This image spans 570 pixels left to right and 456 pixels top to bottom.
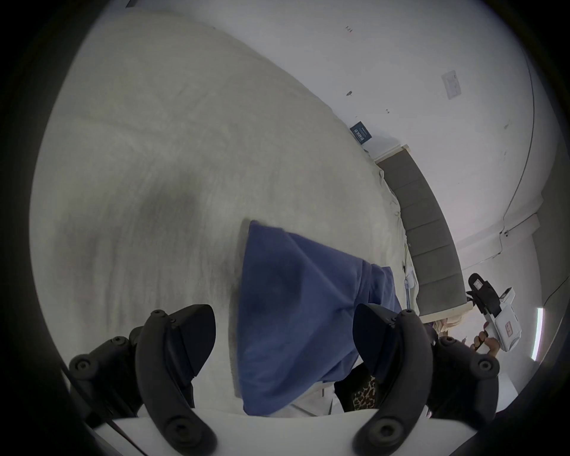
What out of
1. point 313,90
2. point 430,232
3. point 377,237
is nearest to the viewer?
point 377,237

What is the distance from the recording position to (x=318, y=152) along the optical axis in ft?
1.19

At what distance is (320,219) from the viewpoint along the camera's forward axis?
26.6cm

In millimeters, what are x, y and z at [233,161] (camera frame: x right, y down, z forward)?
(-59, -77, 177)

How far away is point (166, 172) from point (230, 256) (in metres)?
0.10

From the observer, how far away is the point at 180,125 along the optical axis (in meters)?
0.14

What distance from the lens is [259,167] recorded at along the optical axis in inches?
8.00

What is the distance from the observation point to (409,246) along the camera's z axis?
78.9 centimetres

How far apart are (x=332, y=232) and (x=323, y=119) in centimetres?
49.9

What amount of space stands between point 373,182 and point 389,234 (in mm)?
273

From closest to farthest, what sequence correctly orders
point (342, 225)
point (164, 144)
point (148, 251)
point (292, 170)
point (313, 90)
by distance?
point (148, 251) → point (164, 144) → point (292, 170) → point (342, 225) → point (313, 90)

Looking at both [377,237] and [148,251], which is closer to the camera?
[148,251]

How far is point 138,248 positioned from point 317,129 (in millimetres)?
499

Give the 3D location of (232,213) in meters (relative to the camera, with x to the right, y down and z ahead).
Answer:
(-0.050, -0.014, 0.155)

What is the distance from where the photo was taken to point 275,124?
10.68 inches

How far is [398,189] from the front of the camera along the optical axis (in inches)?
37.45

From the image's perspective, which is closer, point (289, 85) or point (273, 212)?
point (273, 212)

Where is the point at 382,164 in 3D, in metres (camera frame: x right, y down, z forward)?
(0.751, -0.499, 1.111)

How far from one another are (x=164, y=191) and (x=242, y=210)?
7.7cm

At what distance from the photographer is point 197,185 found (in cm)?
13.8

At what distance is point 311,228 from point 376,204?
49.6 cm

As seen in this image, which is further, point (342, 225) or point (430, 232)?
point (430, 232)

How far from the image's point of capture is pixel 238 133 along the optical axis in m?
0.20
